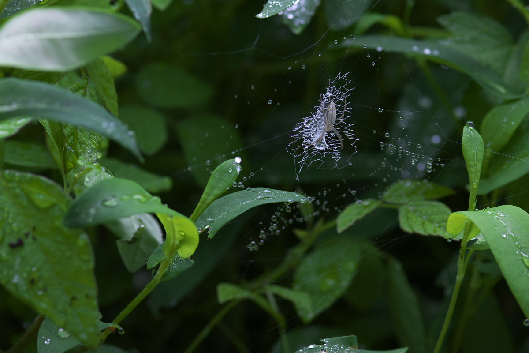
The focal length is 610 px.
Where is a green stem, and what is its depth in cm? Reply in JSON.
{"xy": [137, 298], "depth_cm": 14.0}
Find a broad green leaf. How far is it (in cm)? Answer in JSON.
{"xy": [441, 58], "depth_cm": 18.5}
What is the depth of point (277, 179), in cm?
22.6
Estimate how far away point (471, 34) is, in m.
0.200
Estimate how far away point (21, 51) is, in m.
0.109
